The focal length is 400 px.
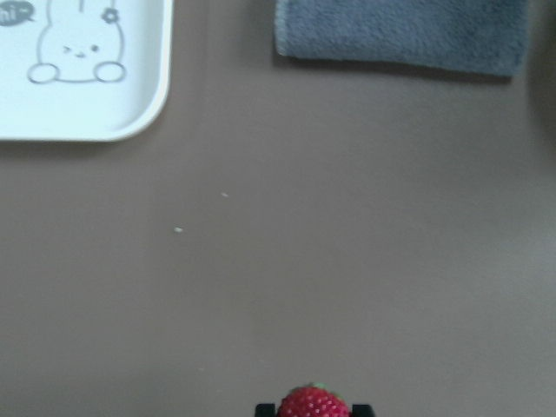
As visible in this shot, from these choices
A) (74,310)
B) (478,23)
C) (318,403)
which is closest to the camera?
(318,403)

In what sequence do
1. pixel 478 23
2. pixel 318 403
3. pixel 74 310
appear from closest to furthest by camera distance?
pixel 318 403 → pixel 478 23 → pixel 74 310

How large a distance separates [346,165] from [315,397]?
115 mm

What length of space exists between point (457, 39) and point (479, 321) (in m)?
0.14

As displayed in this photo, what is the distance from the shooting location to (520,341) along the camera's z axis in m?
0.19

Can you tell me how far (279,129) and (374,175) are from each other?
0.184 ft

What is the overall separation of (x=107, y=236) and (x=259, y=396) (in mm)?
119

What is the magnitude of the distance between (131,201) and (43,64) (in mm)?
100

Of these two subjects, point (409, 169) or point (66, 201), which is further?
point (66, 201)

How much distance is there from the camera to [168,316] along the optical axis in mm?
215

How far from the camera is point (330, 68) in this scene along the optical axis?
21.5cm

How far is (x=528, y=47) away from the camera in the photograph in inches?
7.98

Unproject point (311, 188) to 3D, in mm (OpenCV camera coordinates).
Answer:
(17, -10, 211)

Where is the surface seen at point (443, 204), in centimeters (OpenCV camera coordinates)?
(8.3, -0.1, 20.2)

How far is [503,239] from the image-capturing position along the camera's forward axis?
0.645 ft

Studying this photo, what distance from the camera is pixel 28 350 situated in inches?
8.82

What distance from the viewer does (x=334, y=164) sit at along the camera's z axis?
21.1cm

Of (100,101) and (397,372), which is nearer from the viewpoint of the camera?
(397,372)

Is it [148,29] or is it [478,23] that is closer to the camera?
[478,23]

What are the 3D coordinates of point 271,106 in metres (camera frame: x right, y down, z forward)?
(-0.004, -0.055, 0.218)

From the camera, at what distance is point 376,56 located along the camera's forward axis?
0.20 meters

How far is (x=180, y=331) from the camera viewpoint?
0.21 m

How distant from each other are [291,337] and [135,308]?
0.282 feet
